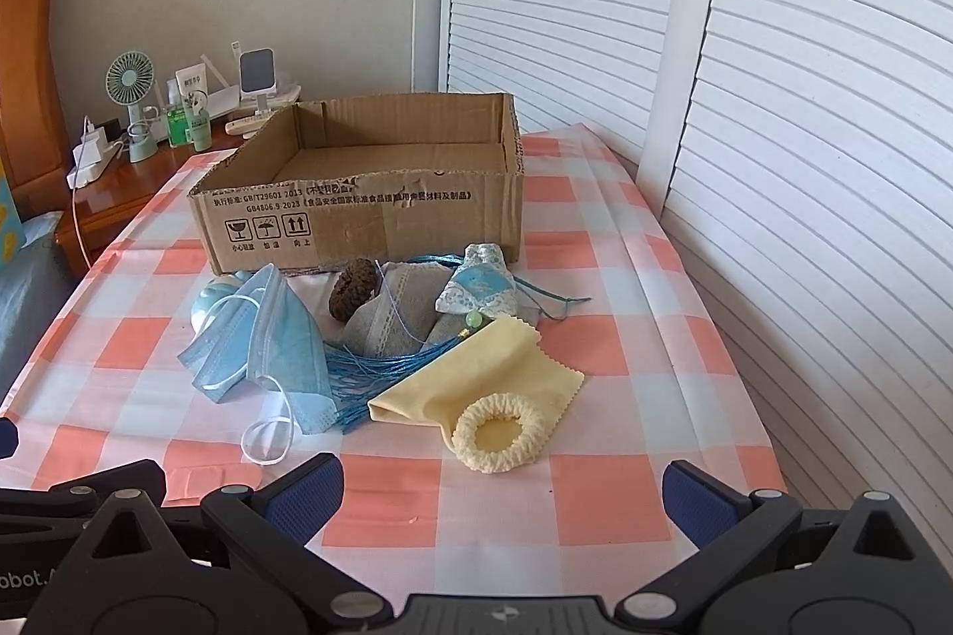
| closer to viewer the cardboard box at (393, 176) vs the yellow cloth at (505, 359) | yellow cloth |
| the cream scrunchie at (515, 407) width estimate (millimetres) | 48 |
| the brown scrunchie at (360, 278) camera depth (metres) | 0.310 |
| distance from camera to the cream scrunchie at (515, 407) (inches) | 10.1 |
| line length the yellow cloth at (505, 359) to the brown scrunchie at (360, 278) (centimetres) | 11.3 |
